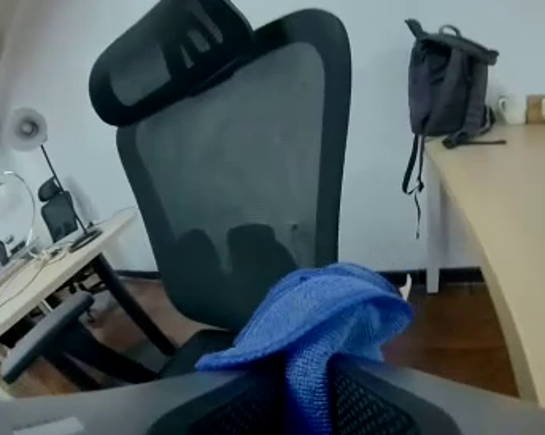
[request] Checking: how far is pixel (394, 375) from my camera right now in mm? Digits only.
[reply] 68
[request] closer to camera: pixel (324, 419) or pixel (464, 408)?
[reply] pixel (464, 408)
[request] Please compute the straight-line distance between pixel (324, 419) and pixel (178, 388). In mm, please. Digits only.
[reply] 65
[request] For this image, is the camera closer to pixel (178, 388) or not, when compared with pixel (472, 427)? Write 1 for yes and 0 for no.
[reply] 0
